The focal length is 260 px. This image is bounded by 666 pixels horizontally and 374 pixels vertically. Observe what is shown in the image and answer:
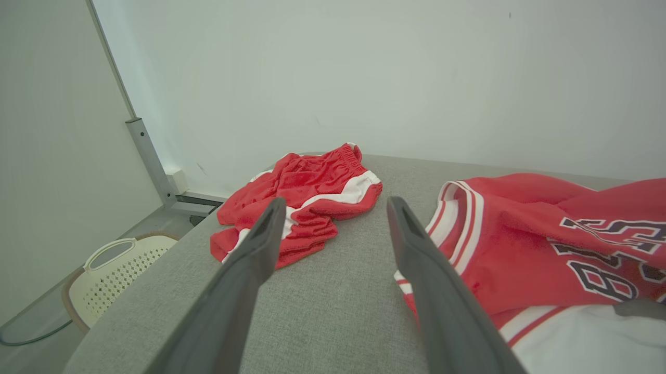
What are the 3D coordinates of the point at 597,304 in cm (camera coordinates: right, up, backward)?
(22.5, -9.1, -20.0)

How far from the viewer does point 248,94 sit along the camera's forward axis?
705mm

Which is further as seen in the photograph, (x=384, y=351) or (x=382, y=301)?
(x=382, y=301)

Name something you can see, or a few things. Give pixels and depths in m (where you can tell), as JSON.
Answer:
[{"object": "red shorts", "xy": [306, 191]}, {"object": "garment", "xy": [530, 250], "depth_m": 0.218}, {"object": "pale perforated basket", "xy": [109, 265], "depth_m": 0.611}]

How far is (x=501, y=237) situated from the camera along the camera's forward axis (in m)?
0.23

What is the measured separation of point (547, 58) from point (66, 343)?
1239 mm

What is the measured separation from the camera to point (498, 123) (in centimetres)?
54.8

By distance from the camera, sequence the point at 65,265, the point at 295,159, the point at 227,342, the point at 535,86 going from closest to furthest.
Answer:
the point at 227,342
the point at 295,159
the point at 535,86
the point at 65,265

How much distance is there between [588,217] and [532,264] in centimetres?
10.3

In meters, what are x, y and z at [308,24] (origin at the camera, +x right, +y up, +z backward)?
(-0.057, 0.405, -0.575)

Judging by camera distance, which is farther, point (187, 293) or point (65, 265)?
point (65, 265)

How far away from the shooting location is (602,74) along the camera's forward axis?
44.9 centimetres

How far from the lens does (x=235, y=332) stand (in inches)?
2.58

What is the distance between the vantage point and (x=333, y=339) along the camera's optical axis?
20.4 centimetres

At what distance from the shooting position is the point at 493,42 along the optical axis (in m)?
0.48

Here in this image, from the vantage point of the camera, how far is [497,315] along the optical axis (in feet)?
0.64

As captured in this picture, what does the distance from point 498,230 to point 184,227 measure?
3.241 ft

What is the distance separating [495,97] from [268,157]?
61.5 cm
